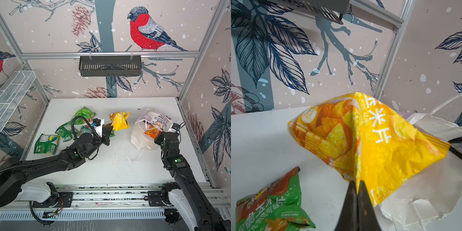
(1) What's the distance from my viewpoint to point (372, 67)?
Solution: around 0.710 m
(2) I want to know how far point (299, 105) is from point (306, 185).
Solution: around 0.352 m
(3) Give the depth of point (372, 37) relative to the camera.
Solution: around 0.611 m
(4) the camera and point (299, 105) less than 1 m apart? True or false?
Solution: true
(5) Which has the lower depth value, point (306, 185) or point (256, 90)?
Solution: point (306, 185)
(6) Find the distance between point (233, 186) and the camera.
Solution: around 0.299 m
